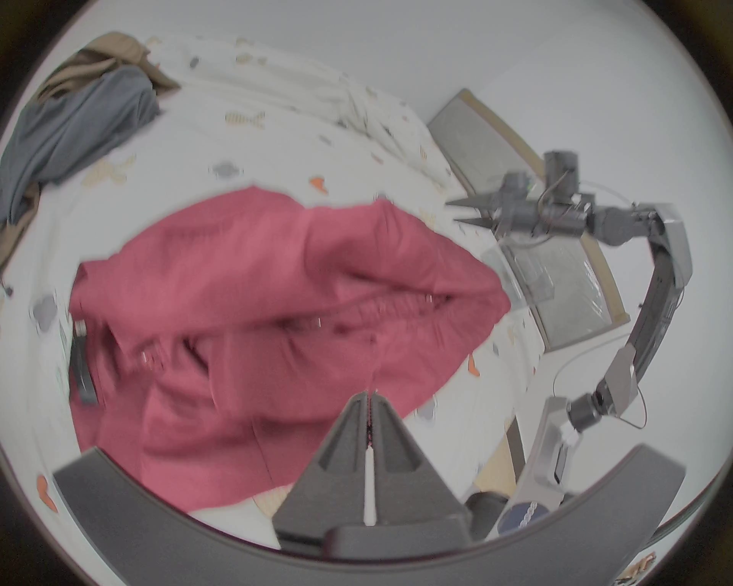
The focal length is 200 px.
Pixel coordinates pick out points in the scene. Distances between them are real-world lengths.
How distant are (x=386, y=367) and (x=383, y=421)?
13.7cm

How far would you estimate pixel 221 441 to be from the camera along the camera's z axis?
0.096 meters

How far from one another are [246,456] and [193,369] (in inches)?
2.77

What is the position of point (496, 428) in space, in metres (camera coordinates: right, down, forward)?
(0.256, 0.265, 0.300)

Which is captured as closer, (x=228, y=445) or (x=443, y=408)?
(x=228, y=445)

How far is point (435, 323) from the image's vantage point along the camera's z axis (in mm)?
260

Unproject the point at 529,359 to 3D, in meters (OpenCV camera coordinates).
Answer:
(0.544, 0.219, 0.525)

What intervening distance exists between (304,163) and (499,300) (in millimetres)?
487

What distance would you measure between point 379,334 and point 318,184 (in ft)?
0.815

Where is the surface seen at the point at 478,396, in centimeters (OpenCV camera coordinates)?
(19.8, 18.2, 29.8)

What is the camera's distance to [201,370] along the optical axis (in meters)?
0.108

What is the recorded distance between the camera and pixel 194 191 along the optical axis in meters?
0.170

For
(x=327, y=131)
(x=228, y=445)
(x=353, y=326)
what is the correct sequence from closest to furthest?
(x=228, y=445)
(x=353, y=326)
(x=327, y=131)

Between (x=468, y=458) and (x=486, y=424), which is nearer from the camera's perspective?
(x=468, y=458)

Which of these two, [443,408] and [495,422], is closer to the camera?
[443,408]

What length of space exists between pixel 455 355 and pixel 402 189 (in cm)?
39.0

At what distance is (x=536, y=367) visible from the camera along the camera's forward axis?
21.76 inches

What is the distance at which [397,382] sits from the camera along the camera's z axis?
0.200 metres

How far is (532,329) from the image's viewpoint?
2.136 ft

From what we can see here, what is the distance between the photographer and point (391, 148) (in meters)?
0.506

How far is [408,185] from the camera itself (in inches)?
18.77

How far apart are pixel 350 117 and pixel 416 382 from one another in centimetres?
62.9

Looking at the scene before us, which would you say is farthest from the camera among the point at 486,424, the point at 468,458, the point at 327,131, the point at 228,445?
the point at 327,131
